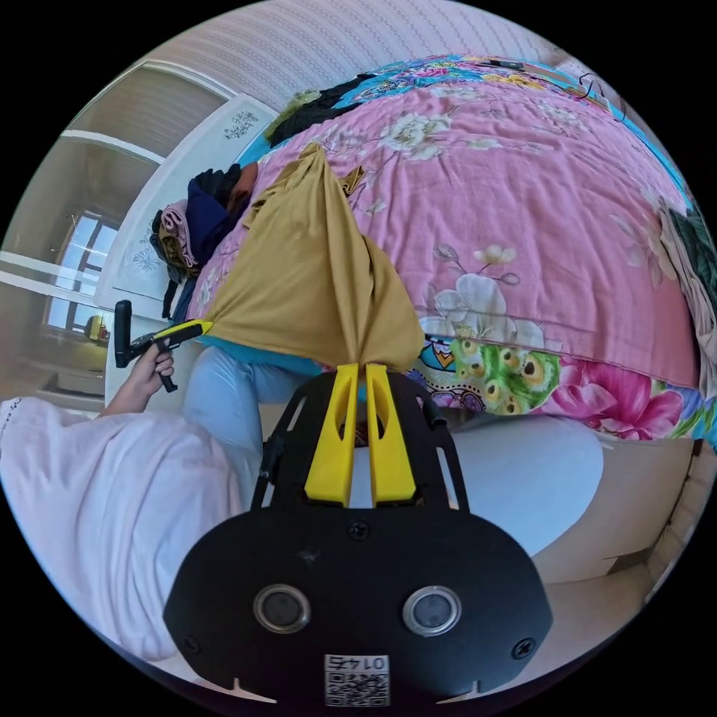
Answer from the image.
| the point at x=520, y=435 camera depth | 16.1 centimeters. |
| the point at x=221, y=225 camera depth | 48.4 centimeters. |
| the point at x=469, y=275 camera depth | 18.0 centimeters. |
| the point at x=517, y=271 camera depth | 15.5 centimeters. |
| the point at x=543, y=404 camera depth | 15.3 centimeters. |
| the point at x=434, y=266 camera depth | 19.9 centimeters. |
